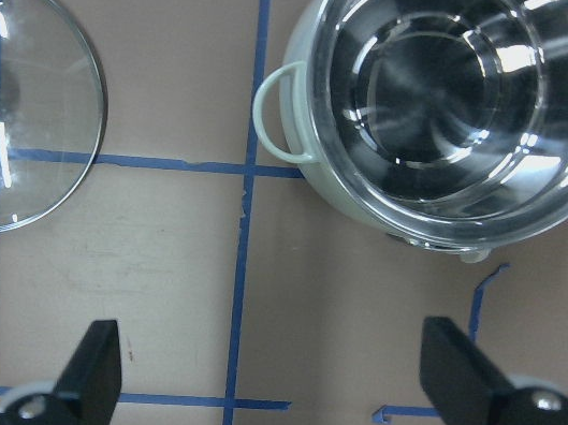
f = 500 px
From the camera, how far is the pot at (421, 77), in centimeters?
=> 42.4
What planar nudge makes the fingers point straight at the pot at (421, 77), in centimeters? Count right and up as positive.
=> +14.1, +9.3
